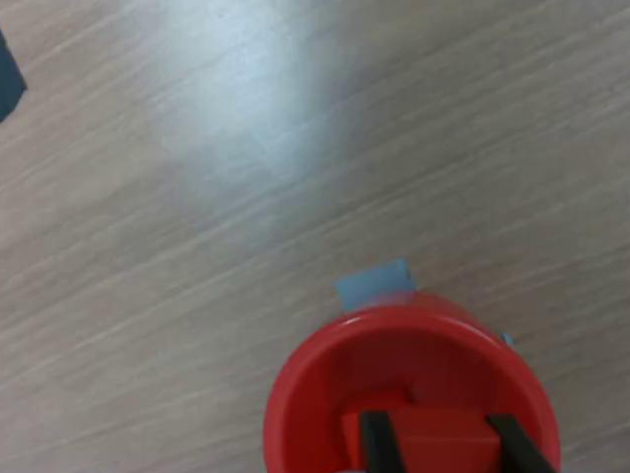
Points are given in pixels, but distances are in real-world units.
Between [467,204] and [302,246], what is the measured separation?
0.242 feet

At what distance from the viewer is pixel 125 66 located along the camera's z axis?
277 millimetres

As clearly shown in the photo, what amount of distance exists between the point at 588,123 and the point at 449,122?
55mm

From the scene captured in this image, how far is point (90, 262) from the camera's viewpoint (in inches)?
11.43

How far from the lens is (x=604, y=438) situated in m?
0.261

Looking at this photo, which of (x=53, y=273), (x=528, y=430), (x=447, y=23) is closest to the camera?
(x=528, y=430)

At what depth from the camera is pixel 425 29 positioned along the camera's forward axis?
0.254 metres

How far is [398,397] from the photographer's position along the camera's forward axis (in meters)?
0.261

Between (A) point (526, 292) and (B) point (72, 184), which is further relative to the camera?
(B) point (72, 184)

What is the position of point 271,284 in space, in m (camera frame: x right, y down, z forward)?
(-0.020, 0.022, 0.277)

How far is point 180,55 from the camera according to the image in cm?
27.2

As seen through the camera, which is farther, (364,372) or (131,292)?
(131,292)

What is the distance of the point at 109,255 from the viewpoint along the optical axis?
0.946ft

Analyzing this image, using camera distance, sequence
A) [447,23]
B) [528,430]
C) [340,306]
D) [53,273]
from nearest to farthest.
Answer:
[528,430] → [447,23] → [340,306] → [53,273]

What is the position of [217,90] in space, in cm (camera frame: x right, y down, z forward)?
(-4.3, -6.5, 27.1)

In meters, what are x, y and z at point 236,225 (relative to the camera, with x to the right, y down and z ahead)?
(-0.036, -0.005, 0.277)

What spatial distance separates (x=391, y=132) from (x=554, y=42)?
73 mm

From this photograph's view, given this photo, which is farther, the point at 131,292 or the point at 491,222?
the point at 131,292

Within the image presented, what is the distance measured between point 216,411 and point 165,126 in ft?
0.442

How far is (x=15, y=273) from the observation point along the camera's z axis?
297mm

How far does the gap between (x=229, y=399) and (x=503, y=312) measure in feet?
0.429

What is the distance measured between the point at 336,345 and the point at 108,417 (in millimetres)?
153

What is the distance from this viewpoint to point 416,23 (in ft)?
0.836
